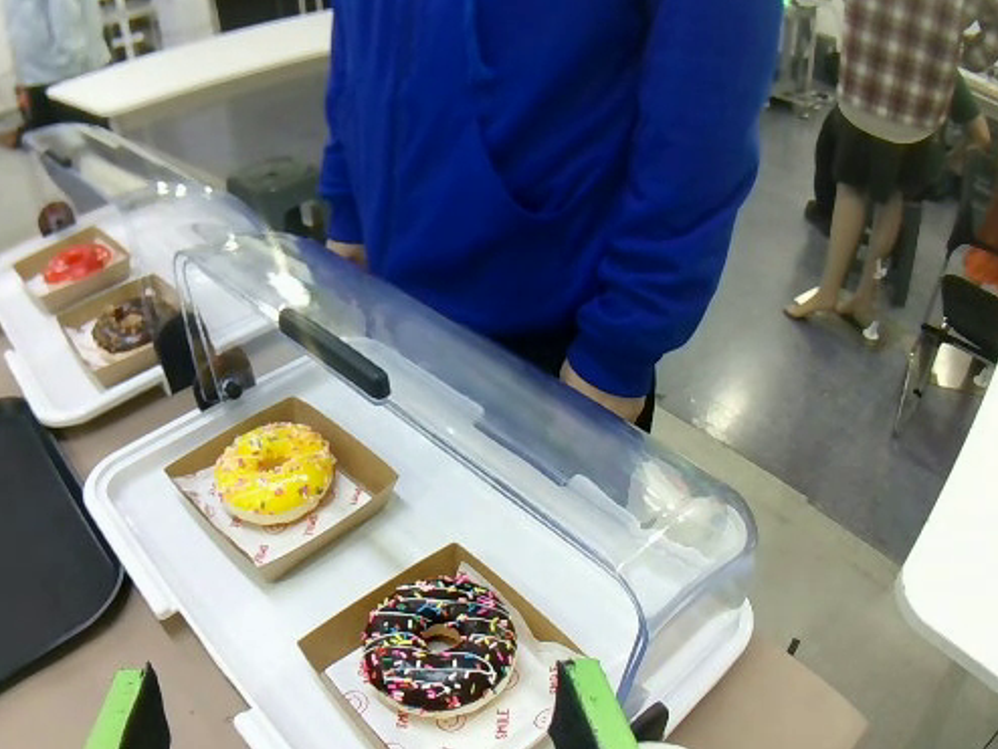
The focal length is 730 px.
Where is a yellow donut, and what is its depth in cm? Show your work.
Position in the image: (275, 469)
Opposite edges: (222, 500), (327, 448)
Span in the image = sqrt((327 - 222)^2 + (500 - 448)^2) = 117 px
Real span ≈ 9.1 cm
Depth = focal length * real span / span in the image = 730 * 9.1 / 117 = 56.8 cm
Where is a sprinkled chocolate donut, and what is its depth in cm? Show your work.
Position in the image: (455, 677)
Opposite edges: (362, 645), (516, 645)
Span in the image = 516 - 362 = 154 px
Real span ≈ 9.3 cm
Depth = focal length * real span / span in the image = 730 * 9.3 / 154 = 44.1 cm
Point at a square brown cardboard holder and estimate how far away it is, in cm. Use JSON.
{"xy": [360, 465], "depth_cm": 56.5}
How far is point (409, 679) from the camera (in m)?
0.411
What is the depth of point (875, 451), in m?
1.722
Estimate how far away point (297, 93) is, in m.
2.812
